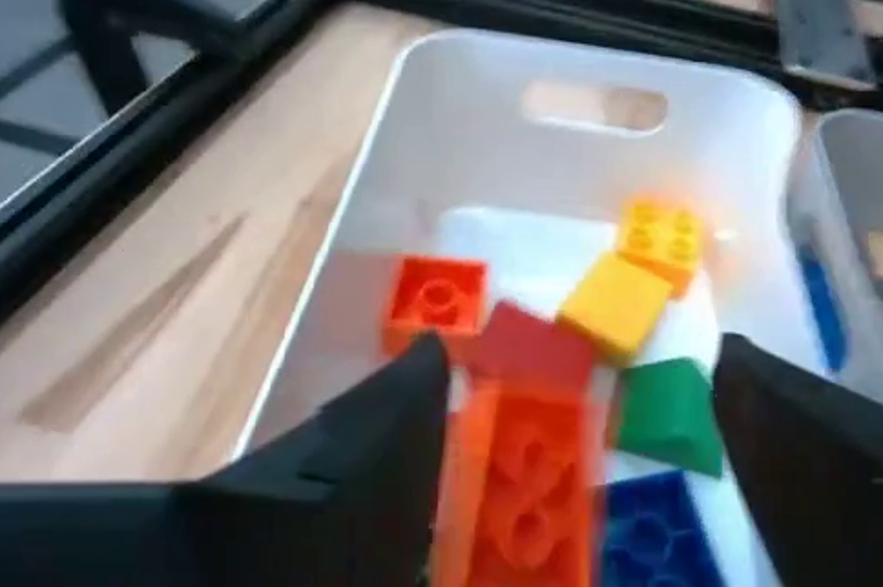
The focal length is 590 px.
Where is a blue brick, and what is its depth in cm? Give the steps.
Position in the image: (657, 556)
Edge pixels: (606, 528), (703, 528)
Span in pixels = 703 - 606 = 97 px
Real span ≈ 2.6 cm
Depth = focal length * real span / span in pixels = 590 * 2.6 / 97 = 15.8 cm
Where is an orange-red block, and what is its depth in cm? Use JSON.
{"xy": [438, 287], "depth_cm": 20.1}
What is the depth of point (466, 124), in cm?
23.1
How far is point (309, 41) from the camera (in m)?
0.339
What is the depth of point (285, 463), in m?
0.061
